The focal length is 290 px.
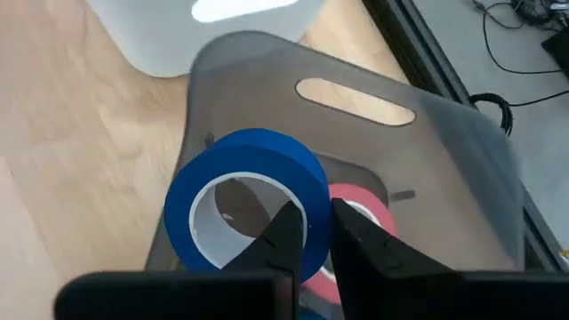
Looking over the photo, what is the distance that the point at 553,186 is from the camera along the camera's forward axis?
4.568 ft

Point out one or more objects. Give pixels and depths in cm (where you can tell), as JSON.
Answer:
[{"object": "pink roll", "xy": [363, 196], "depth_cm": 15.8}, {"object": "blue tape roll", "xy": [245, 191]}, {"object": "grey bin", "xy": [428, 142], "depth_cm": 21.5}]

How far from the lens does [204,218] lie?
0.371 feet

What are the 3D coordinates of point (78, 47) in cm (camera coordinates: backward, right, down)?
(-16.4, -11.9, -6.6)

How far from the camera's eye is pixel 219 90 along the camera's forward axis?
175 mm

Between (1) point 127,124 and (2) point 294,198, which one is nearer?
(2) point 294,198

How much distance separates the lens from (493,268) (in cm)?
20.2

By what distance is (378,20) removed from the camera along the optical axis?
0.726ft

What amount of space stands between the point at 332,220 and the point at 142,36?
0.11 metres

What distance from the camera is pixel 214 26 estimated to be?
13.2 centimetres

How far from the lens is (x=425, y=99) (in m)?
0.12

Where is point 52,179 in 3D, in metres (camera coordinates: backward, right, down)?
(-0.146, -0.119, 0.009)

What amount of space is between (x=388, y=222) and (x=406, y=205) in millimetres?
48

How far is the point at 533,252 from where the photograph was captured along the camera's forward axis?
19.8cm

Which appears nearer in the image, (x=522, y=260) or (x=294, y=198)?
(x=294, y=198)

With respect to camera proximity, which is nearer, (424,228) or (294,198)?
(294,198)

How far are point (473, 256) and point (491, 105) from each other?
1.30m

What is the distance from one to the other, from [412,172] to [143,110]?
0.18 metres
